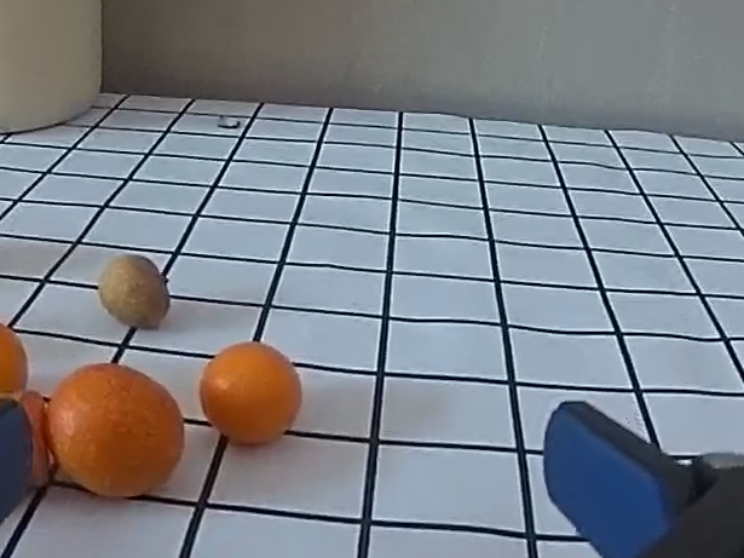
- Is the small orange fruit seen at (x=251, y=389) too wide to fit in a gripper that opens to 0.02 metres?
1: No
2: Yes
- 2
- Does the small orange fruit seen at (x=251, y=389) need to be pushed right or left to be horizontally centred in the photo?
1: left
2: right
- 2
